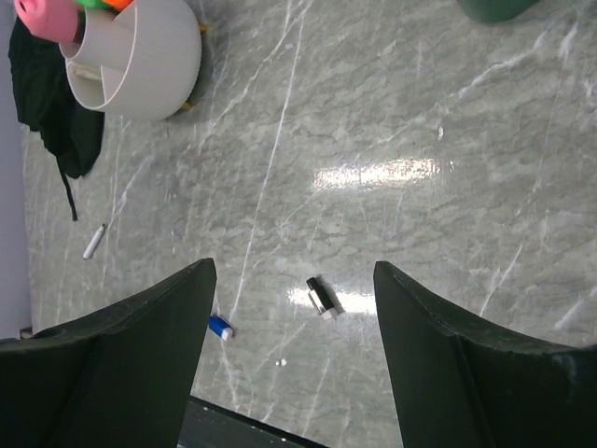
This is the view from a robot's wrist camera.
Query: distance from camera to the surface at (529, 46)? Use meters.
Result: Roughly 0.243 m from the viewpoint.
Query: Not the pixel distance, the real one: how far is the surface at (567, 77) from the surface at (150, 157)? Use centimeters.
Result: About 45.8 cm apart.
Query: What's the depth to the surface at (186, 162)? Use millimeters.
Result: Somewhere near 451 mm.
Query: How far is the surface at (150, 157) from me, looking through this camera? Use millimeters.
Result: Around 493 mm.
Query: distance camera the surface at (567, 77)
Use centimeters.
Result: Looks like 23.2 cm.
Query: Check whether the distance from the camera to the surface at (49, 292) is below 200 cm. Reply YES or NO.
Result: YES
